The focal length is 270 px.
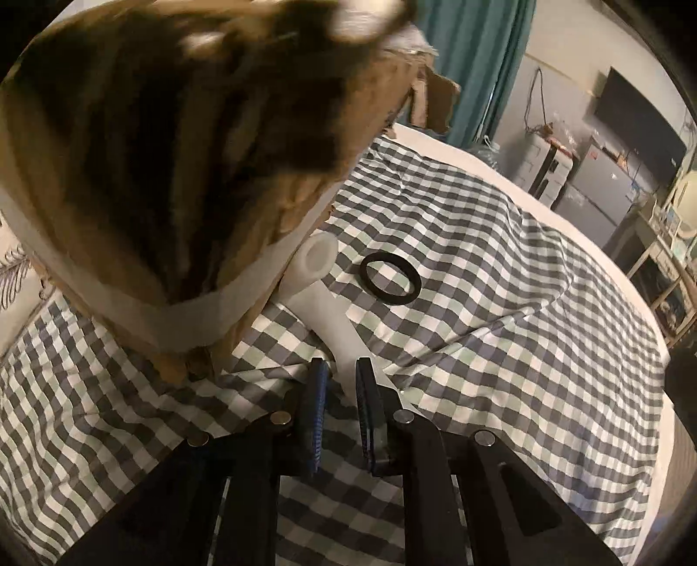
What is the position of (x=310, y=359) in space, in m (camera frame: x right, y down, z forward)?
(-0.012, 0.027, 0.118)

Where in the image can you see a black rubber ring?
[391, 279]

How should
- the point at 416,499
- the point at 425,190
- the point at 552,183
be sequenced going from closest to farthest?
the point at 416,499 → the point at 425,190 → the point at 552,183

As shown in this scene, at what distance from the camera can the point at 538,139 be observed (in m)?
0.86

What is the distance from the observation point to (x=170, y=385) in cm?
9.6

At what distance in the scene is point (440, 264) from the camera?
160 mm

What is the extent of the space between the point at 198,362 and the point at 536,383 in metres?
0.17

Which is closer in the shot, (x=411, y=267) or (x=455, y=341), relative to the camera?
(x=455, y=341)

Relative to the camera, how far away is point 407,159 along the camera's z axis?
0.757ft

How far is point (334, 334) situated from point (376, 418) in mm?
49

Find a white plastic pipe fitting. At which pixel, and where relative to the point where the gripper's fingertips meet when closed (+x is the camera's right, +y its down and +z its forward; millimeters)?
(325, 301), offset (-5, -33, -8)

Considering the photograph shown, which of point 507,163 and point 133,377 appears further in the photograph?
point 507,163

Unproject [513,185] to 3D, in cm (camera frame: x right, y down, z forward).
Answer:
(22.7, -14.5, 26.8)

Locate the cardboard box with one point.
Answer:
(174, 153)

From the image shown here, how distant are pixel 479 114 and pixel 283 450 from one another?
6.475ft

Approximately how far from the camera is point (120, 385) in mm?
90

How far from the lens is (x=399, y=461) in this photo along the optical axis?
63 millimetres

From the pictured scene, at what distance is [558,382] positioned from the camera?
118mm

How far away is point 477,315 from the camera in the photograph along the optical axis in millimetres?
140

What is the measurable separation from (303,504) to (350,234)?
5.84 inches
